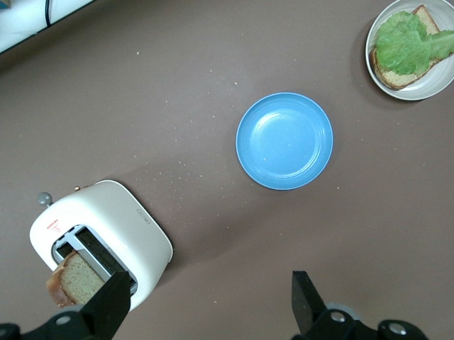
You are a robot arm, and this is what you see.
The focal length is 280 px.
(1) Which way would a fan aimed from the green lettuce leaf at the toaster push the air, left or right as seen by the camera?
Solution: left
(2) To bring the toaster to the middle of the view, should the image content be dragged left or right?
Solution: right
